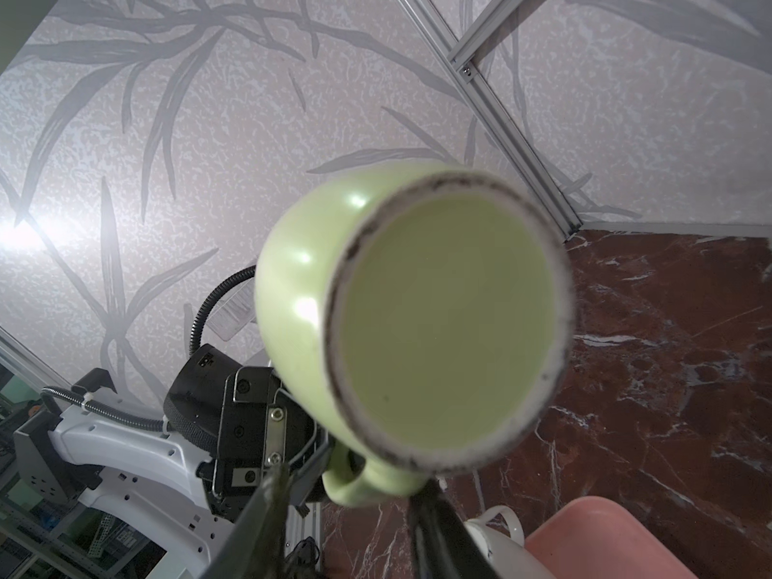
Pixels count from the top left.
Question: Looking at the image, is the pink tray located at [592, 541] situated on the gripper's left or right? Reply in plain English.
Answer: The pink tray lies to the gripper's right.

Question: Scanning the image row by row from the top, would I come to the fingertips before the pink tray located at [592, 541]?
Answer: Yes.

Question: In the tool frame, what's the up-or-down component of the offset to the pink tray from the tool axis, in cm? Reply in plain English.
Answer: In the end effector frame, the vertical misalignment between the approach axis and the pink tray is 23.0 centimetres down.

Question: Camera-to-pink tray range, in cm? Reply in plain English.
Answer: From where the picture was taken, the pink tray is about 29.2 centimetres away.

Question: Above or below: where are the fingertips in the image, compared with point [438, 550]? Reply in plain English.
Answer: The fingertips appear above point [438, 550] in the image.

